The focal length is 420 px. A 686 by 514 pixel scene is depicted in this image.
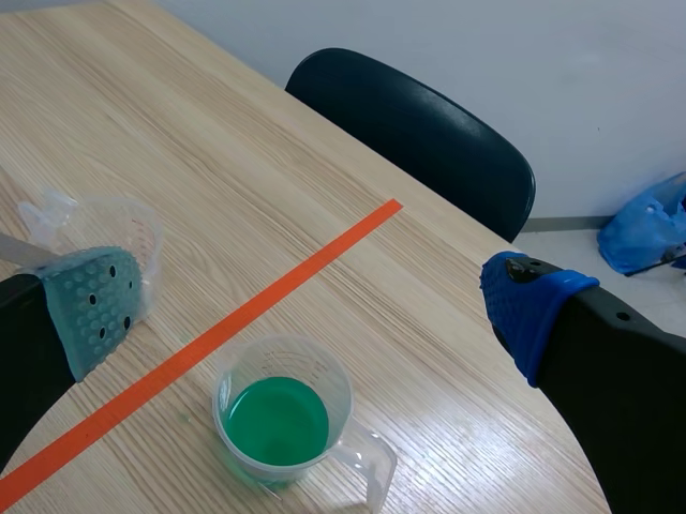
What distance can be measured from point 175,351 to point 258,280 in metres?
0.110

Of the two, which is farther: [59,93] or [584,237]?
[584,237]

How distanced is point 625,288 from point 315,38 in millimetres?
1485

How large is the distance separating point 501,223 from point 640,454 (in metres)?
0.533

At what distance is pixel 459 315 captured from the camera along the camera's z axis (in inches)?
18.54

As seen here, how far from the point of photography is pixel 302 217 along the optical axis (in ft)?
1.682

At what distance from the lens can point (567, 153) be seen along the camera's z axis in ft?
4.548

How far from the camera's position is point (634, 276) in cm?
167.3

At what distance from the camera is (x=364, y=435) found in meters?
0.362

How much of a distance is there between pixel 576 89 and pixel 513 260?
4.377ft

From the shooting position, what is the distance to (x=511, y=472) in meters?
0.371

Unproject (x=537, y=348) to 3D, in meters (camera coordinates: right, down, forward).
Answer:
(0.042, 0.021, 0.093)

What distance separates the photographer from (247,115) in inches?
24.45

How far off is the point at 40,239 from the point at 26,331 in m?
0.325

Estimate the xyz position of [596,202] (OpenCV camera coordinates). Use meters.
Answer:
(0.978, -0.208, 1.644)

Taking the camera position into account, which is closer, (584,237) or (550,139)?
(550,139)

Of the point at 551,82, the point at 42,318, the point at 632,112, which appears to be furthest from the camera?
the point at 632,112

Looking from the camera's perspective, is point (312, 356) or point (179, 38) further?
point (179, 38)

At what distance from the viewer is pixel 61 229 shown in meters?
0.345

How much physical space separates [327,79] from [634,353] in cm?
66.6

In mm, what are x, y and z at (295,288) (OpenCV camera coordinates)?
(-57, 35, 446)

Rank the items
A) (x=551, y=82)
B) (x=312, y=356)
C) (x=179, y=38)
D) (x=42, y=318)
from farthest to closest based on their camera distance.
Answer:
1. (x=551, y=82)
2. (x=179, y=38)
3. (x=312, y=356)
4. (x=42, y=318)

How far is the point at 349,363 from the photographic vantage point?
1.328ft
